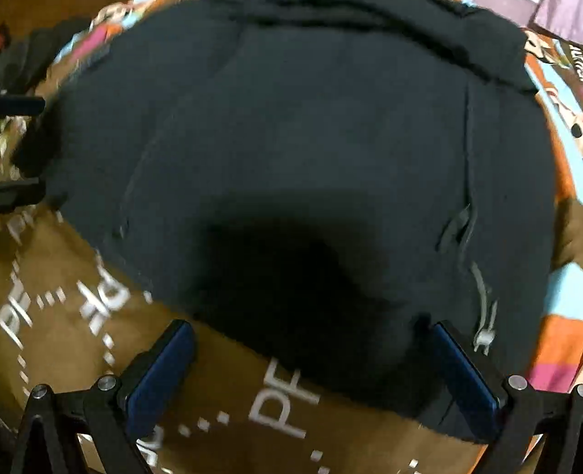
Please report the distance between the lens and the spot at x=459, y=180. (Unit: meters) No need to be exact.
around 0.14 meters

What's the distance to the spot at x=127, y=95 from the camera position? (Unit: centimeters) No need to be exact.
around 15 centimeters

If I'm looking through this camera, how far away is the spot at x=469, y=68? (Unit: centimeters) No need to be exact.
around 20 centimeters

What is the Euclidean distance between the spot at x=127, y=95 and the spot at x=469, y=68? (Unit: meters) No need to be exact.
around 0.31 meters

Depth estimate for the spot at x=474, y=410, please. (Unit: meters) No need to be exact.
around 0.06 meters

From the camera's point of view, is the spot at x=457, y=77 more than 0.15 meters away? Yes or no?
yes

